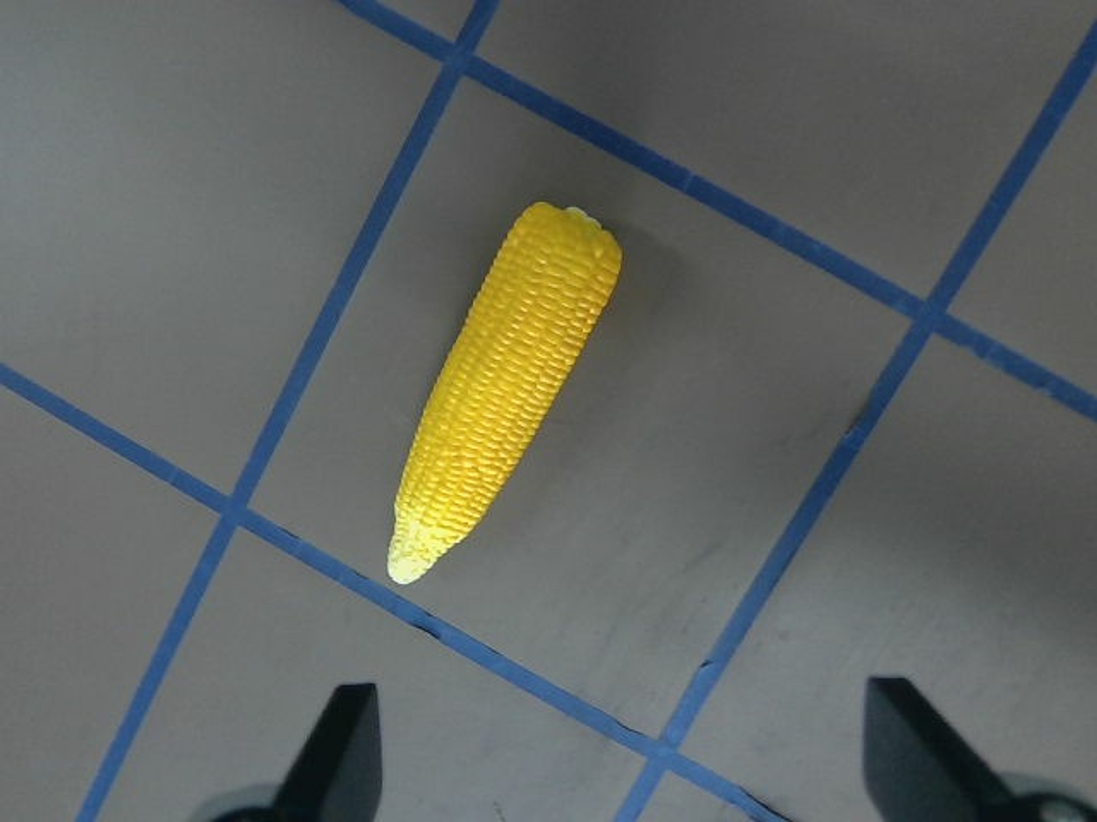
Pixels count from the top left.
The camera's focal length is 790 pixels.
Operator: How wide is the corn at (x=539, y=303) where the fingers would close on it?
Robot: 0.046 metres.
